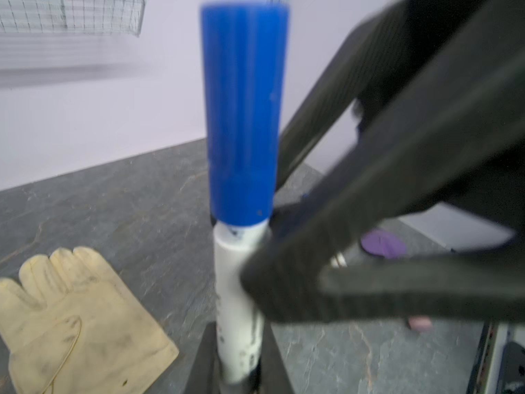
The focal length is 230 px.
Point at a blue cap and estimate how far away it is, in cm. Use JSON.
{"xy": [252, 59], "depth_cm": 3.3}
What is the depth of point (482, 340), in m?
0.34
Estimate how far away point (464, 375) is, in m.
0.30
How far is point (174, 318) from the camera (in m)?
0.31
